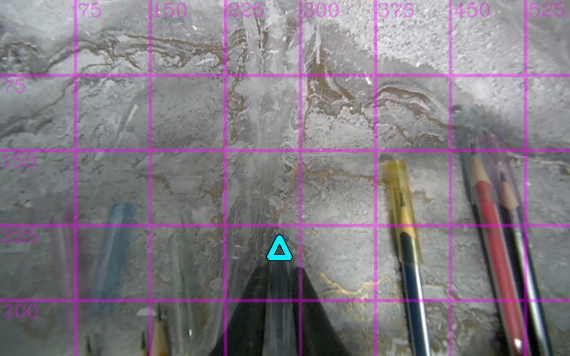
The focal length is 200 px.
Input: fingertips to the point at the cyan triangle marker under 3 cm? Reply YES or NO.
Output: YES
